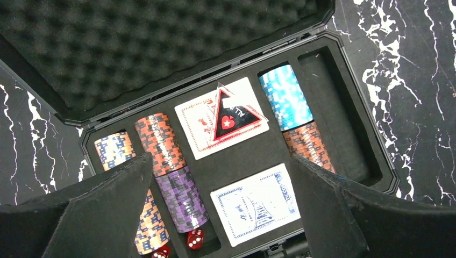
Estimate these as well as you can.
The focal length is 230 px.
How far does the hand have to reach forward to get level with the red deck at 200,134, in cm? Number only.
8

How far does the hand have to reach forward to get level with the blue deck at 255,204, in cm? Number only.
2

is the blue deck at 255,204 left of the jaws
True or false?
False.

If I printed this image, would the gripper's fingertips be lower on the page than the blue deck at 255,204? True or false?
False.

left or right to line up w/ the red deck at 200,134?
left

